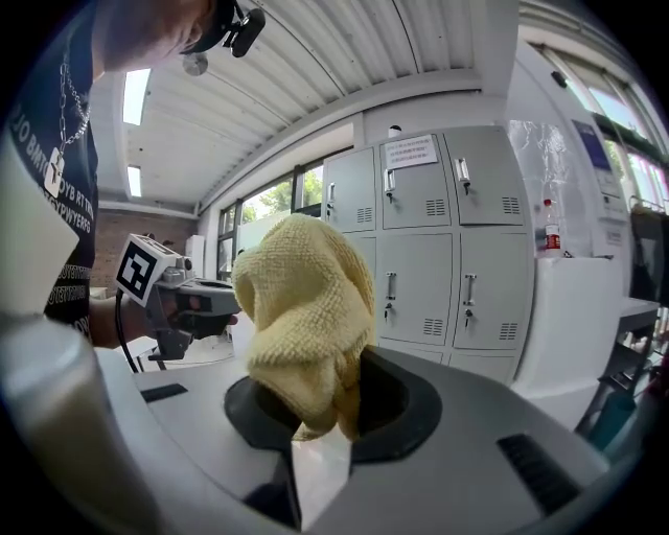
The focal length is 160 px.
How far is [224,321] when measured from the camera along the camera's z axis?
203 millimetres

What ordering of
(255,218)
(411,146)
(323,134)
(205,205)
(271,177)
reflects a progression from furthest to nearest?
(205,205) → (255,218) → (271,177) → (323,134) → (411,146)

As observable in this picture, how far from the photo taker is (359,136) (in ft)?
3.764

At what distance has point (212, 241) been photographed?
10.406 feet

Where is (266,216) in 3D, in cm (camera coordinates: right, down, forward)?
(-111.1, -79.2, 233.4)

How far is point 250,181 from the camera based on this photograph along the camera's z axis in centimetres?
219.4

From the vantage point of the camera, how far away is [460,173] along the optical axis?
17.92 inches

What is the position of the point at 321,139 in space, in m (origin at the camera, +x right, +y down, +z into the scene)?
(-0.154, -1.355, 1.413)

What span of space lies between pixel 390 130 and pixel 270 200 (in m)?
2.189

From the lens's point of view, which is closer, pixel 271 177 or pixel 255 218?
pixel 271 177

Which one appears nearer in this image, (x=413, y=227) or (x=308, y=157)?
(x=413, y=227)

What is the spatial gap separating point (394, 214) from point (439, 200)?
186mm

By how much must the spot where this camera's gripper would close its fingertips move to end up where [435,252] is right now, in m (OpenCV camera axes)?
(0.374, -0.105, 0.420)

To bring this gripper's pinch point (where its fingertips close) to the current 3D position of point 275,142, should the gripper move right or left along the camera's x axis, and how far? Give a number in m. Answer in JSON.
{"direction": "left", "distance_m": 0.742}

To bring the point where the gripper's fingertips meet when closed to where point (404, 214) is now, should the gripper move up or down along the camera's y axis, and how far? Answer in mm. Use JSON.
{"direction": "up", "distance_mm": 260}

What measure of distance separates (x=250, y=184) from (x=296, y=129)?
1341 millimetres

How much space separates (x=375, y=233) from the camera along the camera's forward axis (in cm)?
64.8

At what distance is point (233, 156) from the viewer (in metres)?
1.890

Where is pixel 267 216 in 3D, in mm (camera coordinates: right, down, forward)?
(-1089, -788, 2325)

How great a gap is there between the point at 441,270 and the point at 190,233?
5222 millimetres

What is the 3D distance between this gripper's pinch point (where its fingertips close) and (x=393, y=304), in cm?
56.0

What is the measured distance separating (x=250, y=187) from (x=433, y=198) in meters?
2.871

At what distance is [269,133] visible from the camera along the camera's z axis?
1570 mm

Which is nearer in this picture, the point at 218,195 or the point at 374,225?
the point at 374,225

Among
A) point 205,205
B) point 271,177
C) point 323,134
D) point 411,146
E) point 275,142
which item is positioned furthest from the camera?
point 205,205

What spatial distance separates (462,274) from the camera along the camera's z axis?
47.2 centimetres

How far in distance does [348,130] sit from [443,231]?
147.9 cm
